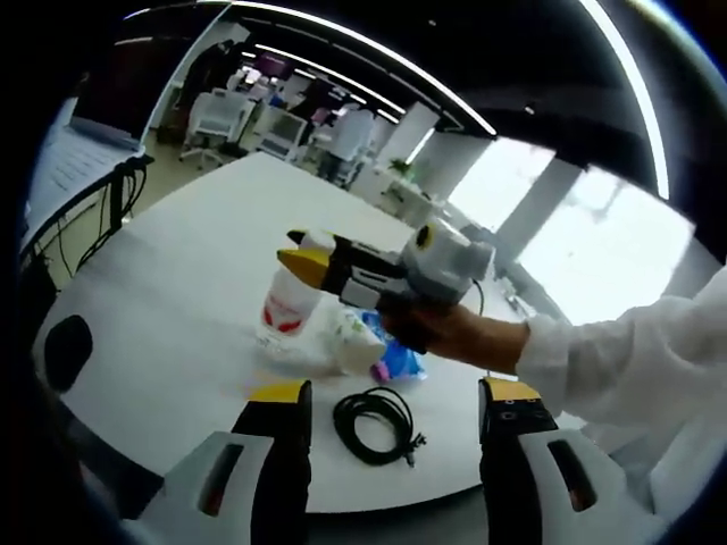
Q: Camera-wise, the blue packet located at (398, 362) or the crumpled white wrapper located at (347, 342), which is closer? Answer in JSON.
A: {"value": "crumpled white wrapper"}
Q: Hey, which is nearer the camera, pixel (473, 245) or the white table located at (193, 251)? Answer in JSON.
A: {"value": "pixel (473, 245)"}
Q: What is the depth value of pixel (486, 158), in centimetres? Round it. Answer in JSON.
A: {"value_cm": 393}
